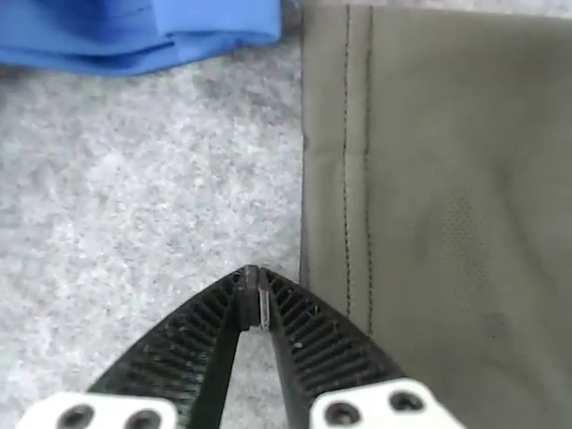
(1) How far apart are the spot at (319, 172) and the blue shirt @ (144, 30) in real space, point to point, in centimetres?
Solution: 6.4
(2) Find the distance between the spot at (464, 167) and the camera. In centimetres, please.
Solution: 11.7
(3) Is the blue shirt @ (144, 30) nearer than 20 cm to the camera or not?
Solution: Yes.
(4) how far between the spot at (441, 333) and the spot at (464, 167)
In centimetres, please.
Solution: 4.9
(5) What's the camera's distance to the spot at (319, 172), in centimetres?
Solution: 12.0
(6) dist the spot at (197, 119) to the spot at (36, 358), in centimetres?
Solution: 9.1
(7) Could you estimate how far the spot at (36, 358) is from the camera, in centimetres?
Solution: 12.8
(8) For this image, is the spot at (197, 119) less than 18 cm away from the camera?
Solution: Yes.
